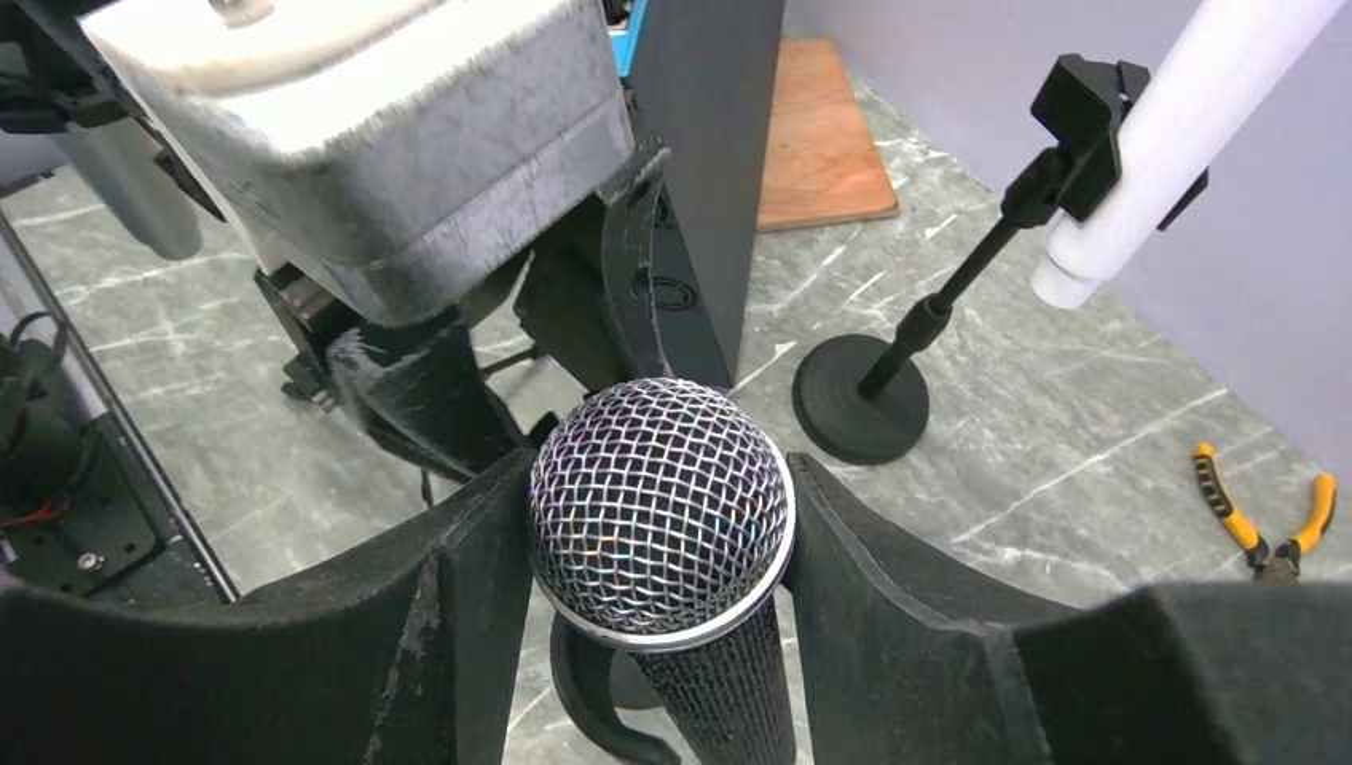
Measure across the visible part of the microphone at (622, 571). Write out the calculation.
True size ≈ 4.5 cm
Edges: (534, 571), (783, 571)
Size in pixels = 783 - 534 = 249 px
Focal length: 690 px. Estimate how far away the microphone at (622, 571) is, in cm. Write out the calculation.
Depth = focal length · true size / size in pixels = 690 · 4.5 / 249 = 12.5 cm
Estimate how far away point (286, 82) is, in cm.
6.6
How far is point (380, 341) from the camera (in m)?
0.119
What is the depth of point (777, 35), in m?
0.669
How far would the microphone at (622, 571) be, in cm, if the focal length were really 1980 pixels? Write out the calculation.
Depth = focal length · true size / size in pixels = 1980 · 4.5 / 249 = 35.8 cm
